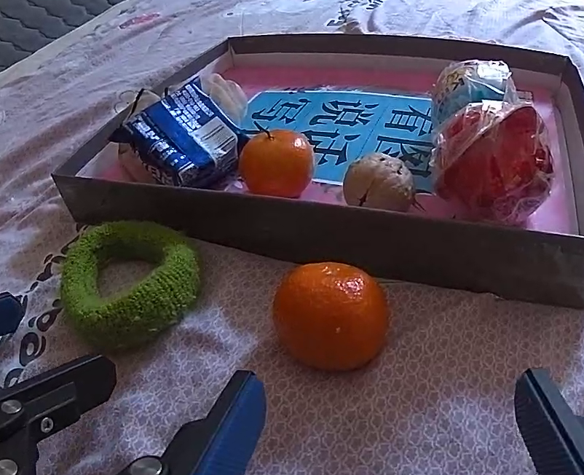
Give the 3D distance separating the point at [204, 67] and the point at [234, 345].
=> 28.6 cm
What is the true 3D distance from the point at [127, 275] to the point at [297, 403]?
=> 10.9 cm or so.
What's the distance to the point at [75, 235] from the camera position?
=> 25.7 cm, roughly.
